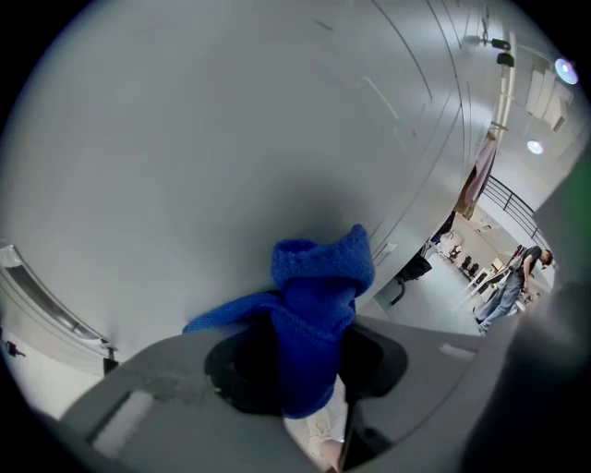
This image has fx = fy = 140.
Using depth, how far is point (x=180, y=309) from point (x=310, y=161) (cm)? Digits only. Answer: 11.3
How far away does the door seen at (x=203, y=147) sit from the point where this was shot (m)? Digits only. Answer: 0.038
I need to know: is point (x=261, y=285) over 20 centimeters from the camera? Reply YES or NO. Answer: NO
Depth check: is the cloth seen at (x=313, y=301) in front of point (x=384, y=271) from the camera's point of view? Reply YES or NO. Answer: YES
